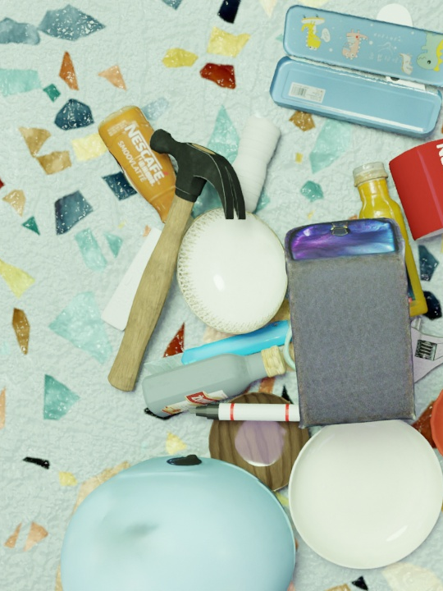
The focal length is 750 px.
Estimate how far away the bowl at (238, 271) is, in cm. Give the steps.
Edge pixels: (220, 208), (221, 332)
Real size ≈ 14.5 cm
Size in the image = √((221 − 220)² + (332 − 208)²) = 124 px
Depth = focal length × real size ÷ size in the image = 750 × 14.5 ÷ 124 = 87.7 cm
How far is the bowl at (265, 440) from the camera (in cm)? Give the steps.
Edge pixels: (213, 420), (293, 463)
Real size ≈ 10.9 cm
Size in the image = √((293 − 213)² + (463 − 420)²) = 91 px
Depth = focal length × real size ÷ size in the image = 750 × 10.9 ÷ 91 = 89.8 cm
